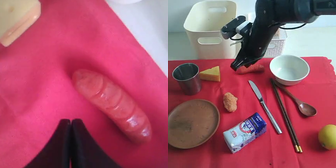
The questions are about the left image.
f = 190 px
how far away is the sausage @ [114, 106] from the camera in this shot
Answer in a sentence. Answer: The image puts the sausage @ [114, 106] at a depth of 17.3 cm.
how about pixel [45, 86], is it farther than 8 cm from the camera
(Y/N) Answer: Y
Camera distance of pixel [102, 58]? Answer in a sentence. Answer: The camera is separated from pixel [102, 58] by 19.4 cm.
